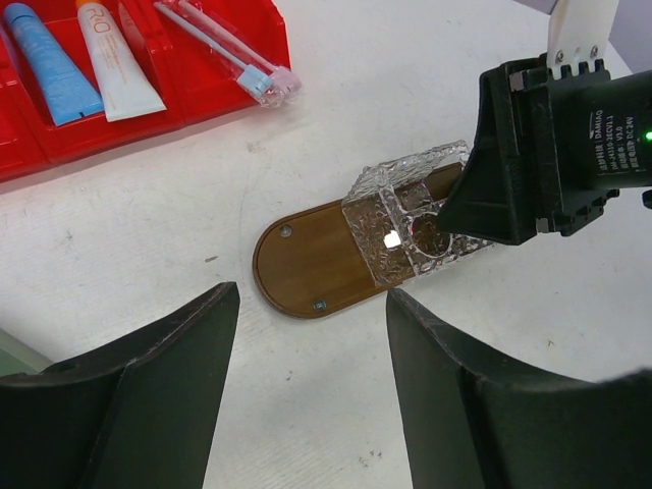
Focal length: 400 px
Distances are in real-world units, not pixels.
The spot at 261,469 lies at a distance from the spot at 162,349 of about 30 cm.
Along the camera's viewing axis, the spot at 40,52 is 36 cm out.
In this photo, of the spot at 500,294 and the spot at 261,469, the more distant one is the spot at 500,294.
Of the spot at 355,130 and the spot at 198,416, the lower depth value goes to the spot at 198,416.
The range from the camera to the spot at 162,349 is 9 cm.
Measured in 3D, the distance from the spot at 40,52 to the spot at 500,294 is 51 cm.
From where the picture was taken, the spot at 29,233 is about 35 cm away.
